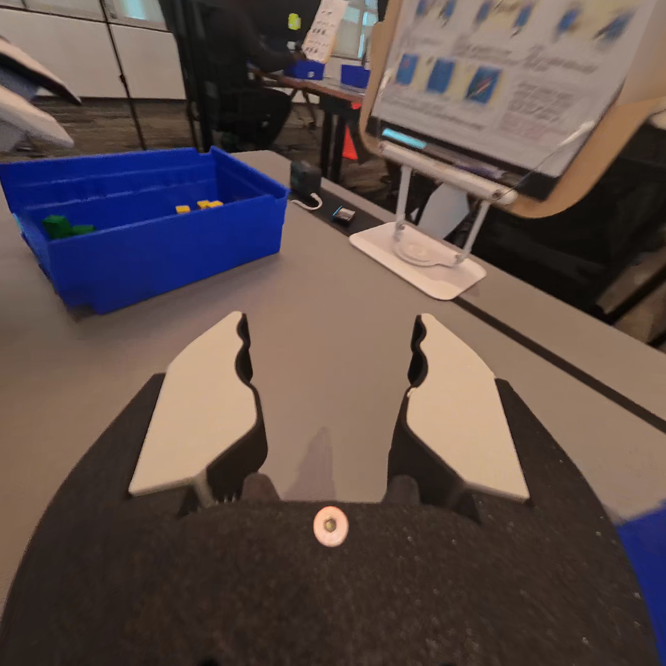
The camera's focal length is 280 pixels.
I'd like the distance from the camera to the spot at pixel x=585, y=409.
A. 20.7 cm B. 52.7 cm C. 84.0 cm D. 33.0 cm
D
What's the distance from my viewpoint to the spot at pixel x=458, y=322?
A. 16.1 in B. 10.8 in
A
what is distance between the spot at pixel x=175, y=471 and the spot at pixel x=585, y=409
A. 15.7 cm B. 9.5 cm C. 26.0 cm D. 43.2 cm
D
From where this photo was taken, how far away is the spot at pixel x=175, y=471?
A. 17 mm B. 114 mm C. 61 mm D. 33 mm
C
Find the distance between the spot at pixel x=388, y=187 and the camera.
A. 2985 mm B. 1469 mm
A
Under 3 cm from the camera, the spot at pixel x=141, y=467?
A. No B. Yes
A
